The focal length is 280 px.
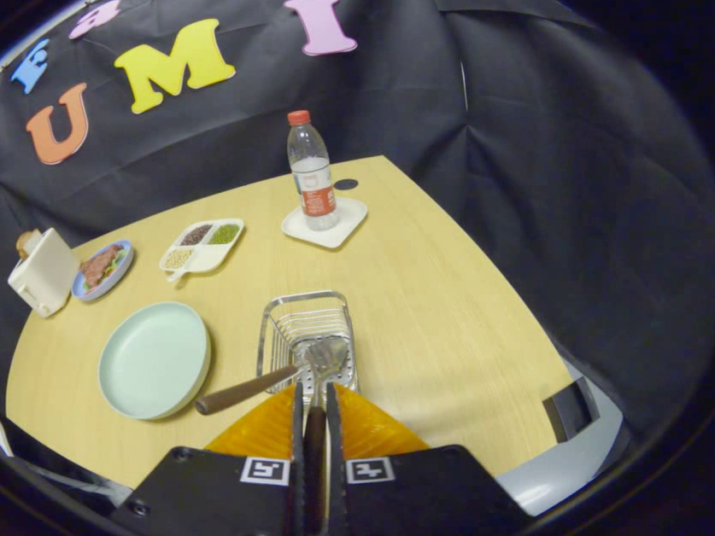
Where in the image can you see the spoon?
(315, 439)

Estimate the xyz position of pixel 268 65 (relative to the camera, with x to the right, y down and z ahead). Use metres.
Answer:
(-0.228, -0.679, 0.547)

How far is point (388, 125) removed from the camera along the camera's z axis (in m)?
0.772

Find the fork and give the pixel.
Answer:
(247,388)

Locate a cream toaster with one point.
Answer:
(43,273)

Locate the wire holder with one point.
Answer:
(305, 305)

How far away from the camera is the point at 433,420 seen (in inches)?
8.47

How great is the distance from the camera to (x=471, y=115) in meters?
0.720

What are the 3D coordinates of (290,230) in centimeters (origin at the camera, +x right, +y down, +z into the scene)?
(-11.8, -7.7, 47.2)

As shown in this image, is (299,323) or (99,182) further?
(99,182)

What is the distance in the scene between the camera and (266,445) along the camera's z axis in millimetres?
75

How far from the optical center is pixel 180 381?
25.4 cm

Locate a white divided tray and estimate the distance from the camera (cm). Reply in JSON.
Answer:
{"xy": [202, 246], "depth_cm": 45.7}

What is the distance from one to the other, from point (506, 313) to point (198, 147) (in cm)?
89.8

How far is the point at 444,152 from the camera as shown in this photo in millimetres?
842

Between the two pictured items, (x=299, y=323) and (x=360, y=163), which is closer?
(x=299, y=323)

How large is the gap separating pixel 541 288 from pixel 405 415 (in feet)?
2.681

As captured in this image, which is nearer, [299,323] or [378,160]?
[299,323]

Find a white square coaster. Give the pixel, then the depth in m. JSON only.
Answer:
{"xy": [349, 224], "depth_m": 0.461}

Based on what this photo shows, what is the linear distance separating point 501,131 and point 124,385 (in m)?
1.091

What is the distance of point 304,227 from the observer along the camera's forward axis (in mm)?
475

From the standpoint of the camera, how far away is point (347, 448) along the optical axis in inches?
3.07

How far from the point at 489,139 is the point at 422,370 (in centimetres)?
82.8
